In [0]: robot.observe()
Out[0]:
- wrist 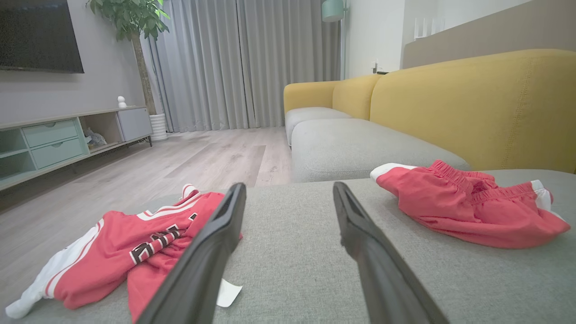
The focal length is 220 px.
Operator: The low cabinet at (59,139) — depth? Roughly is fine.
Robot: 1.55m.
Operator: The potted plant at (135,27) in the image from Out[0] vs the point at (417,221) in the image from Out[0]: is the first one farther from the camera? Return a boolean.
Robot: True
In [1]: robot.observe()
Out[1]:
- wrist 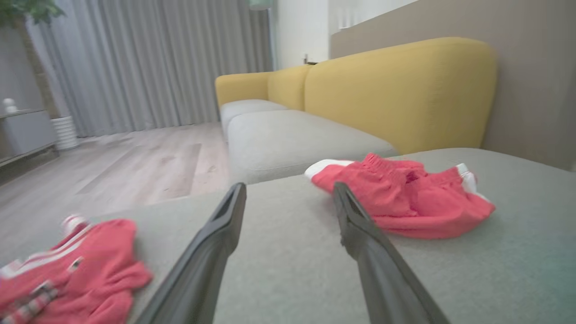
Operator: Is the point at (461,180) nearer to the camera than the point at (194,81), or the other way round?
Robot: The point at (461,180).
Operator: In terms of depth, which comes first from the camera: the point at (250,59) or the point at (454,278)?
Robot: The point at (454,278).
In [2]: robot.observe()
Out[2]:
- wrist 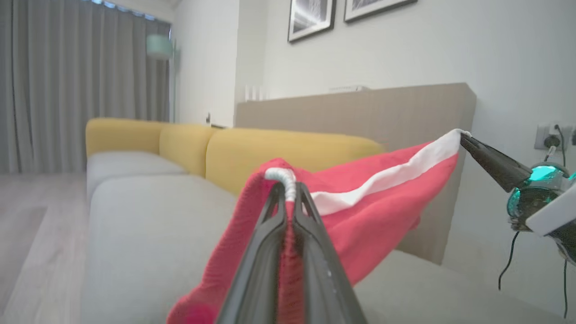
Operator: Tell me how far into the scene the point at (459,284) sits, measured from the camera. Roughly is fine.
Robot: 0.47m.
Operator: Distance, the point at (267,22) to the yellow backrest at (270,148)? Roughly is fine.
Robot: 1.46m.
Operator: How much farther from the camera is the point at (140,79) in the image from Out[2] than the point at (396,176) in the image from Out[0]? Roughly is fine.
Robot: 2.54m.
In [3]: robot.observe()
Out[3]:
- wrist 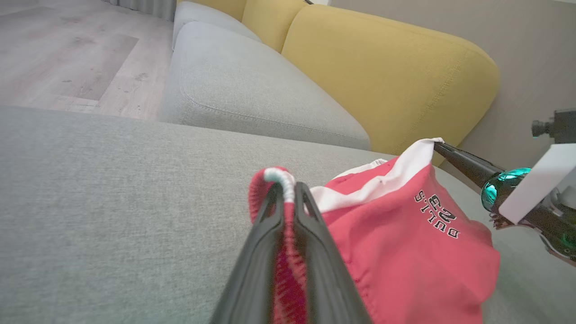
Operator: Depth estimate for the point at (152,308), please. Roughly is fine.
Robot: 0.11m.
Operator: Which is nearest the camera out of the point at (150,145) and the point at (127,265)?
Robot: The point at (127,265).
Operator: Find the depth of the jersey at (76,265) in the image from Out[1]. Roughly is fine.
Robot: 0.21m.
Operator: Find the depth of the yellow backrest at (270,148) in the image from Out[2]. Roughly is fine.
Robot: 0.98m.
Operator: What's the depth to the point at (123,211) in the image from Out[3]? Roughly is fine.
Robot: 0.14m.
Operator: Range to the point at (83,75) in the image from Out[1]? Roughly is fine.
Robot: 2.78m.
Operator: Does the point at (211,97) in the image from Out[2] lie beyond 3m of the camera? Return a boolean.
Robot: False
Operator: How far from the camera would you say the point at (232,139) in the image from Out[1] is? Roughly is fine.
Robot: 1.04m.
